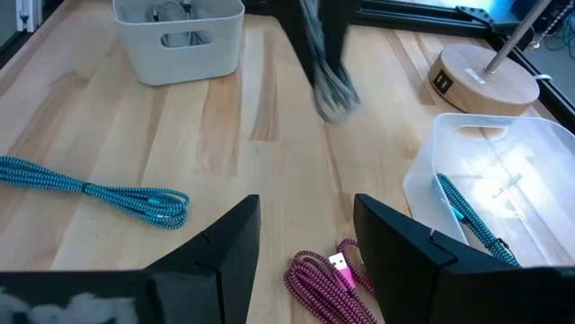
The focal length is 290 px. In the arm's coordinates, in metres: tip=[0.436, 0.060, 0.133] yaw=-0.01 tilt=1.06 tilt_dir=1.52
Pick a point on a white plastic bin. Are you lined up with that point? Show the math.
White plastic bin: at (164, 64)
Where the gripper would land if it went straight down: (285, 310)
Gap right in the image ≈ -0.139 m
Gap up in the image ≈ 0.238 m
Image right, in the arm's axes = (cos(yaw), sin(yaw)) = (cos(-0.01), sin(-0.01)) = (1.000, -0.010)
Image up, in the arm's axes = (-sin(yaw), cos(yaw)) = (0.010, 1.000)
Move = gap right × image right + gap up × image up = -0.139 × (1.000, -0.010) + 0.238 × (0.010, 1.000) = (-0.137, 0.239) m
New position = tip + move = (0.436, 0.060) + (-0.137, 0.239) = (0.299, 0.299) m
Length of the move = √((-0.137)² + 0.239²) = 0.275 m
Lined up (within 0.02 m)? 0.275 ≥ 0.02, so no
